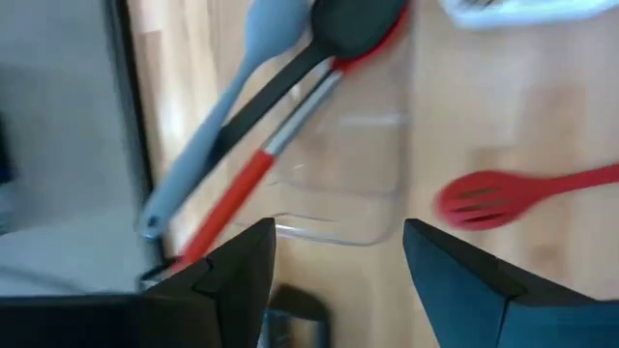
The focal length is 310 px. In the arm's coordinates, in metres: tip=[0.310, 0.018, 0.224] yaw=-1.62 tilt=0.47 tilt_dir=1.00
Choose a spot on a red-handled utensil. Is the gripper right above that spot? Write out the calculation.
Red-handled utensil: at (237, 197)
Going straight down, the gripper lands at: (413, 171)
Error right in the picture ≈ -0.129 m
Error up in the picture ≈ -0.016 m
Picture right, in the arm's axes = (cos(yaw), sin(yaw)) = (cos(-1.62), sin(-1.62)) = (-0.049, -0.999)
Picture up, in the arm's axes = (-sin(yaw), cos(yaw)) = (0.999, -0.049)
Move = error right · picture right + error up · picture up = -0.129 · (-0.049, -0.999) + (-0.016) · (0.999, -0.049) = (-0.010, 0.130) m
Goal = tip + move = (0.310, 0.018) + (-0.010, 0.130) = (0.300, 0.148) m
Length of the move = √((-0.010)² + 0.130²) = 0.130 m
Lined up (within 0.02 m)? 0.130 ≥ 0.02, so no
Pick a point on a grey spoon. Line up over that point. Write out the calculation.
Grey spoon: at (258, 39)
Going straight down, the gripper lands at: (413, 171)
Error right in the picture ≈ -0.132 m
Error up in the picture ≈ 0.124 m
Picture right, in the arm's axes = (cos(yaw), sin(yaw)) = (cos(-1.62), sin(-1.62)) = (-0.049, -0.999)
Picture up, in the arm's axes = (-sin(yaw), cos(yaw)) = (0.999, -0.049)
Move = error right · picture right + error up · picture up = -0.132 · (-0.049, -0.999) + 0.124 · (0.999, -0.049) = (0.130, 0.126) m
Goal = tip + move = (0.310, 0.018) + (0.130, 0.126) = (0.440, 0.144) m
Length of the move = √(0.130² + 0.126²) = 0.181 m
Already lined up (within 0.02 m)? 0.181 ≥ 0.02, so no
